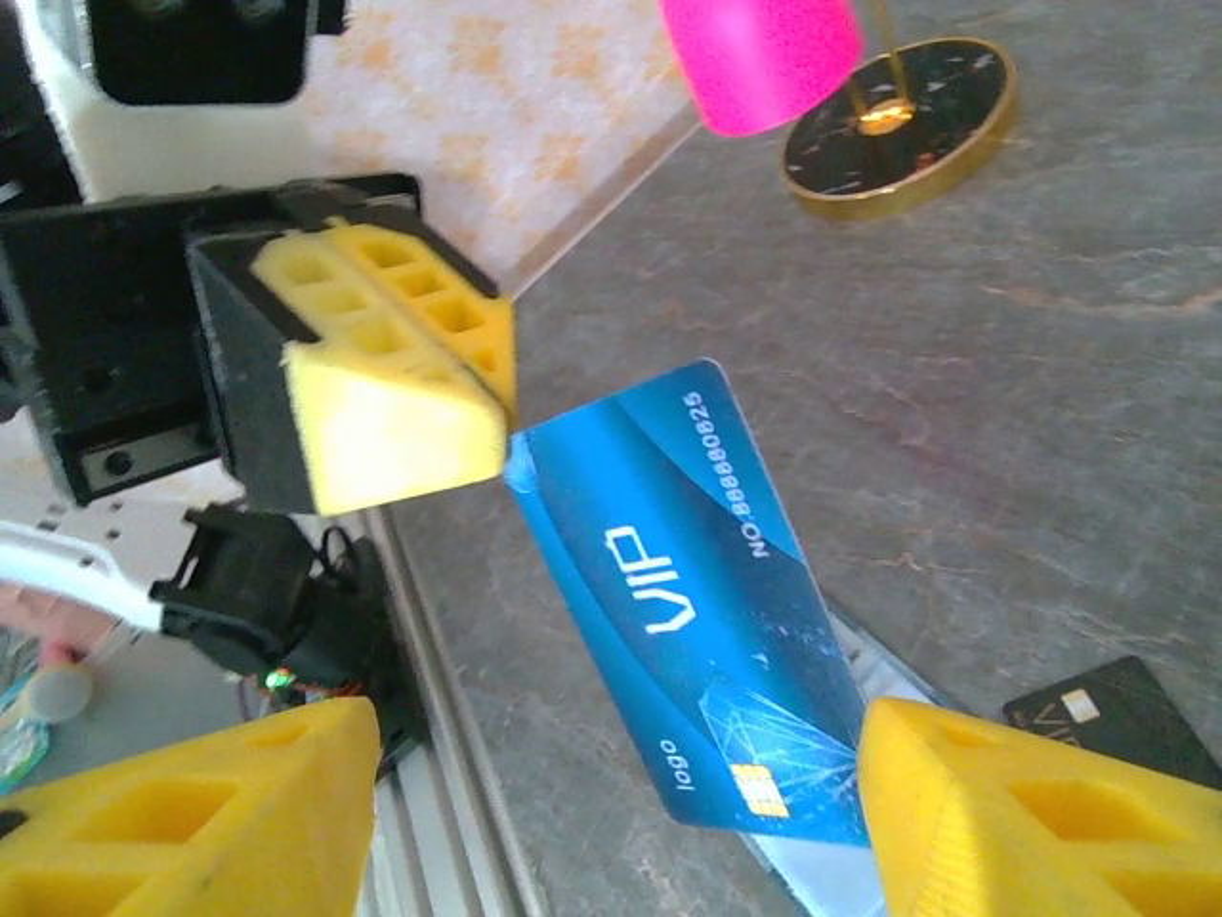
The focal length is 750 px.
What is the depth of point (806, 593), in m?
0.11
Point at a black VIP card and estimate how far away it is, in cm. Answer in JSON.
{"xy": [1114, 711], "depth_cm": 27.8}
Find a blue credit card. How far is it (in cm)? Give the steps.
Location: (646, 495)
Edges: (603, 400), (794, 835)
Span in pixels = √((794 - 603)² + (835 - 400)²) = 475 px
Real span ≈ 8.2 cm
Distance = focal length × real span / span in pixels = 750 × 8.2 / 475 = 12.9 cm
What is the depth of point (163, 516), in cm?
42.4
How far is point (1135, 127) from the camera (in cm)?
41.7
